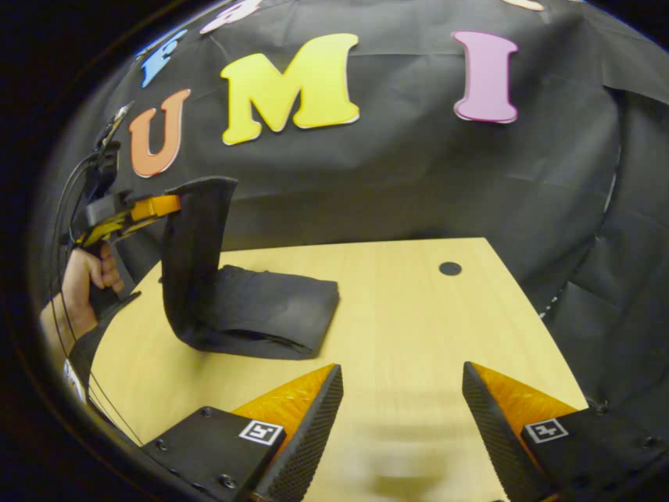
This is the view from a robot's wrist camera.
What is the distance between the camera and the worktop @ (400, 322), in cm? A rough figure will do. The worktop @ (400, 322) sits about 43 cm away.
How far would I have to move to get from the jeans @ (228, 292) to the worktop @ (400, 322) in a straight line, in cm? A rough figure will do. About 36 cm.
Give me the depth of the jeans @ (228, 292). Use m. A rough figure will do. Maybe 0.50 m.
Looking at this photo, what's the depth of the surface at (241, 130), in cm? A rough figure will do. Depth: 58 cm.
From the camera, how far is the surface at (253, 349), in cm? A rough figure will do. Somewhere near 41 cm.
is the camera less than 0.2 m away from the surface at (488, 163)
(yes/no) no
